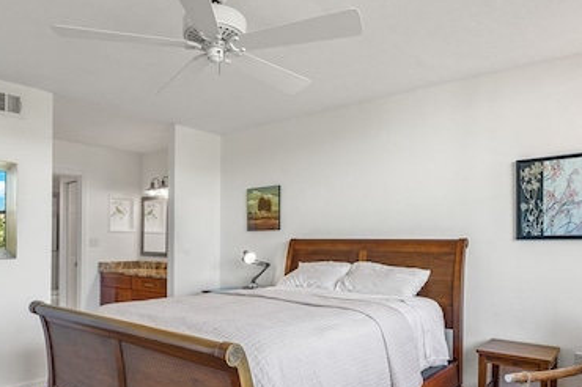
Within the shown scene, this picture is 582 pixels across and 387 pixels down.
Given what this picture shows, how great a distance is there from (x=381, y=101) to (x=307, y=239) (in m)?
1.44

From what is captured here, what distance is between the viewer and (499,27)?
8.96 feet

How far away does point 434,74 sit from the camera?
346 cm

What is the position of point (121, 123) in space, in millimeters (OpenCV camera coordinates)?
(-1842, -741, 4882)

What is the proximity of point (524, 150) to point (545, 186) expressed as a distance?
0.30m

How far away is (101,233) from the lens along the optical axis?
6.08m

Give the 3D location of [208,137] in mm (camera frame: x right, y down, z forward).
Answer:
(-960, -625, 5200)

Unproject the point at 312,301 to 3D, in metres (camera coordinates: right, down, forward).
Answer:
(0.14, 0.73, 2.92)

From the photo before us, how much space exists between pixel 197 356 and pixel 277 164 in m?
3.25

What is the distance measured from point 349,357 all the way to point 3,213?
2984mm

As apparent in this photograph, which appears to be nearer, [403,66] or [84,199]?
[403,66]

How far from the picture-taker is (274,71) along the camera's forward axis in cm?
259

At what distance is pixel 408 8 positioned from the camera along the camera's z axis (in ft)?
8.26

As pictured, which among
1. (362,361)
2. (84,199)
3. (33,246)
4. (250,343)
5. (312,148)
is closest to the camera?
(250,343)

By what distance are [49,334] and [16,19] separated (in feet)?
5.98

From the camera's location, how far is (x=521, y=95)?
329cm

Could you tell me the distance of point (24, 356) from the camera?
3478mm

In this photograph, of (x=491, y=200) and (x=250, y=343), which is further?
(x=491, y=200)

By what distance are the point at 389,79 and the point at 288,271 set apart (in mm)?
1955

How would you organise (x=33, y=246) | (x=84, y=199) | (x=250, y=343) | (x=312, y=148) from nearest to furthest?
1. (x=250, y=343)
2. (x=33, y=246)
3. (x=312, y=148)
4. (x=84, y=199)

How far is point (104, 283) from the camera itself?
232 inches

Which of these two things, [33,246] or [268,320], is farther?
[33,246]

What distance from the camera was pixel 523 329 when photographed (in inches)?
122
